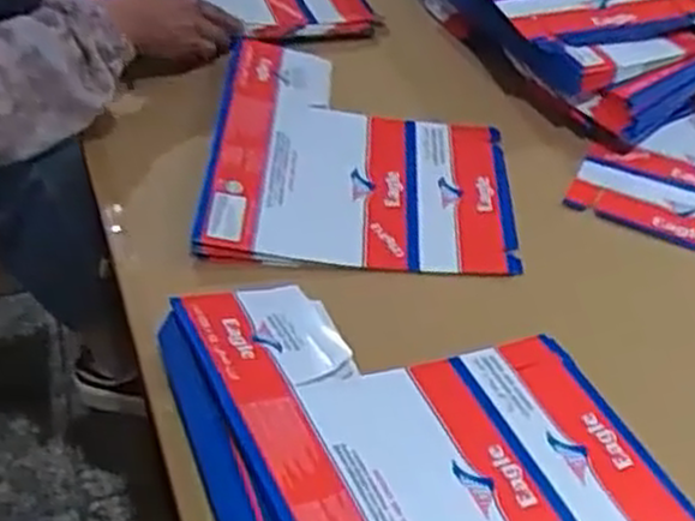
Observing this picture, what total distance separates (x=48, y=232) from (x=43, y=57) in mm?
180

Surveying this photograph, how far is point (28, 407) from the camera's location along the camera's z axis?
1673 millimetres

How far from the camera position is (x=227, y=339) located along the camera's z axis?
2.360 ft

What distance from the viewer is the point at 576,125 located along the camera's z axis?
3.469 feet

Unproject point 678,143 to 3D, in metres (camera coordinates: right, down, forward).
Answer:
(0.374, -0.133, 1.040)

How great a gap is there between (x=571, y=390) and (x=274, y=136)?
0.431 meters

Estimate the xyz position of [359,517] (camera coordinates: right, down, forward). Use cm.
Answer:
(0.8, 17.0, 62.1)

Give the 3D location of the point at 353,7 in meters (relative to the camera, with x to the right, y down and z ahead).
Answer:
(0.009, -0.338, 1.272)

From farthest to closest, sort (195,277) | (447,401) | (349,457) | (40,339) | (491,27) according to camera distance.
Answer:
(40,339)
(491,27)
(195,277)
(447,401)
(349,457)

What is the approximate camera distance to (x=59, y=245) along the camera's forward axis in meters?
1.022

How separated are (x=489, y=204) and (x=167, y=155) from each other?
1.073ft

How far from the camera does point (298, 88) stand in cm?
107.7

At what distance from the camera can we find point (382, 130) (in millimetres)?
1051

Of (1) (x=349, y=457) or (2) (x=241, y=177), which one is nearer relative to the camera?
(1) (x=349, y=457)

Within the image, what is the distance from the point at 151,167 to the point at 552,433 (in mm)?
486

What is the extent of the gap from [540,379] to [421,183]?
0.902 feet

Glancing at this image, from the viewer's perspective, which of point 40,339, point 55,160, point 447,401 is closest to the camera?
point 447,401

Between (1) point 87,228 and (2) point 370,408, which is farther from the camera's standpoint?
(1) point 87,228

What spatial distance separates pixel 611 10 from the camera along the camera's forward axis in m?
1.093

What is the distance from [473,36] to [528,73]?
5.14 inches

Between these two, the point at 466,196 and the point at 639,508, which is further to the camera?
the point at 466,196

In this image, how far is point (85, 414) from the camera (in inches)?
69.95

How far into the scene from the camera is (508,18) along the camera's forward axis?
110.6cm
